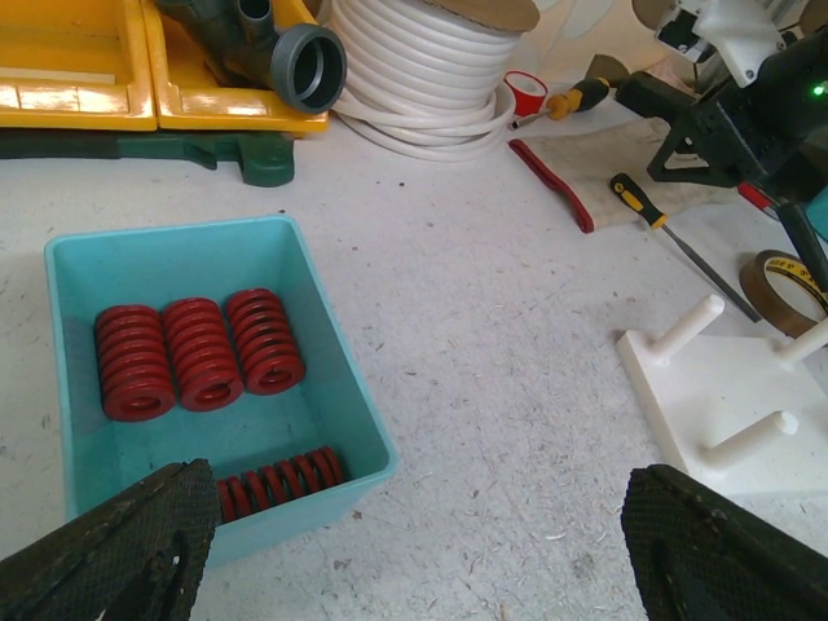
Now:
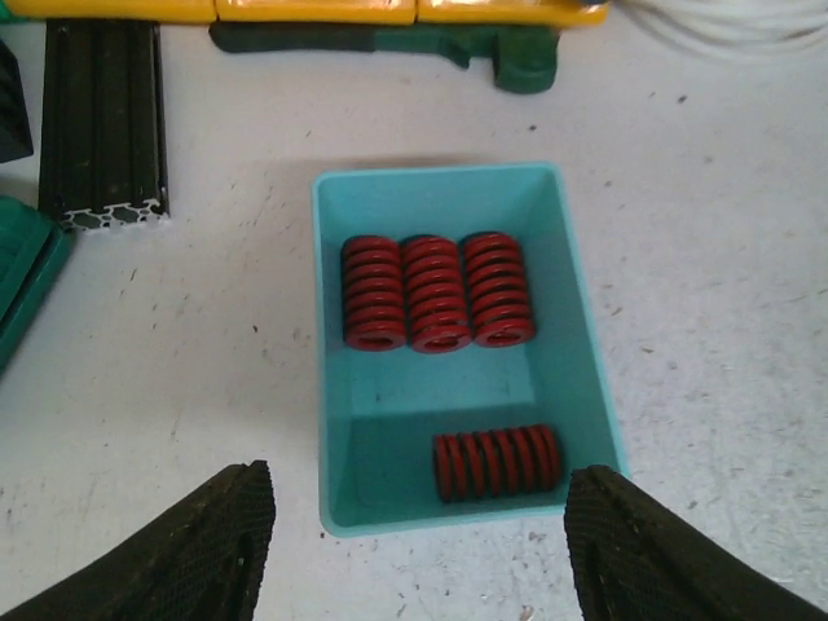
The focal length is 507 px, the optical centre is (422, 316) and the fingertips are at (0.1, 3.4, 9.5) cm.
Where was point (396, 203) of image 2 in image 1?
[147, 267]
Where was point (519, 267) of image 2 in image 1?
[281, 314]
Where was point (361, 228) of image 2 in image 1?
[113, 299]
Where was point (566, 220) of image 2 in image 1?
[309, 265]
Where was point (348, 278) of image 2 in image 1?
[102, 348]
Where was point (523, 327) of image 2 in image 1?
[291, 363]
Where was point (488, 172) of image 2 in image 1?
[232, 227]
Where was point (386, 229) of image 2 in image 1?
[142, 298]
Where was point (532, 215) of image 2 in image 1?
[284, 266]
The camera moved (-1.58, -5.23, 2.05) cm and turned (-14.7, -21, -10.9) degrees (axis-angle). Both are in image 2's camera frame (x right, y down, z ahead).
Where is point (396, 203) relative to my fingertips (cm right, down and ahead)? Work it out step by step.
Match in image 1: (147, 267)
Lens distortion: small
Corrected for the turn = (147, 267) rotated by (14.7, 21, 10.9) degrees = (370, 110)
Shift in y = 110 − 203 = -93 px
Pixels from centre = 110 − 316 = -206 px
Depth = (focal length × move down − pixels from centre × move ahead) ÷ shift = (507 × (-5.23) − (-206) × 2.05) ÷ (-93) = (-2651.61 − (-422.3)) ÷ (-93) = -2229.31 ÷ (-93) = 24.0 cm
Right of the camera = (x − centre x) × depth ÷ focal length = (396 − 422) × 24.0 ÷ 507 = -1.2 cm
Down from the camera = (y − centre y) × depth ÷ focal length = (203 − 316) × 24.0 ÷ 507 = -5.3 cm
Offset = (right, down, depth) − fingertips = (-1.2, -5.3, 24.0) − (0.1, 3.4, 9.5) = (-1.3, -8.7, 14.5) cm
Between the fingers? no
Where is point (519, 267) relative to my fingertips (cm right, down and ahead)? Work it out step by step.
Match in image 1: (281, 314)
Lens distortion: small
Corrected for the turn = (281, 314) rotated by (14.7, 21, 10.9) degrees = (484, 173)
Shift in y = 173 − 267 = -94 px
Pixels from centre = 173 − 316 = -143 px
Depth = (focal length × move down − pixels from centre × move ahead) ÷ shift = (507 × (-5.23) − (-143) × 2.05) ÷ (-94) = (-2651.61 − (-293.15)) ÷ (-94) = -2358.46 ÷ (-94) = 25.1 cm
Right of the camera = (x − centre x) × depth ÷ focal length = (519 − 422) × 25.1 ÷ 507 = 4.8 cm
Down from the camera = (y − centre y) × depth ÷ focal length = (267 − 316) × 25.1 ÷ 507 = -2.4 cm
Offset = (right, down, depth) − fingertips = (4.8, -2.4, 25.1) − (0.1, 3.4, 9.5) = (4.7, -5.8, 15.6) cm
Between the fingers? no
